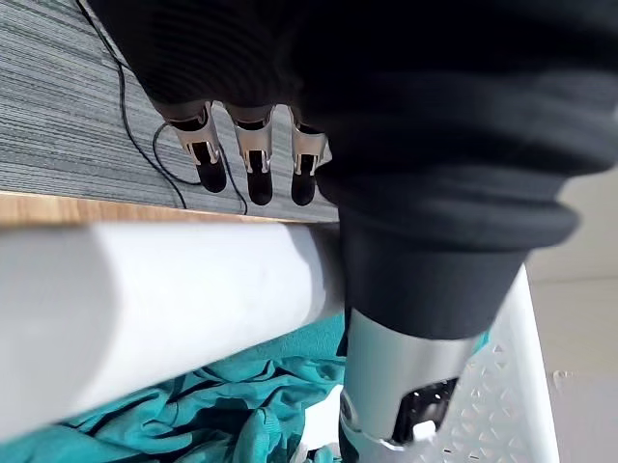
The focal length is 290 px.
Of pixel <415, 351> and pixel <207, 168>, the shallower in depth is pixel <415, 351>.
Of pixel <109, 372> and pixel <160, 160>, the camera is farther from pixel <160, 160>.
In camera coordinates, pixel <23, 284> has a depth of 1.6 inches.
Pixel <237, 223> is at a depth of 2.9 inches.
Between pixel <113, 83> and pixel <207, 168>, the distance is 26.7 inches.
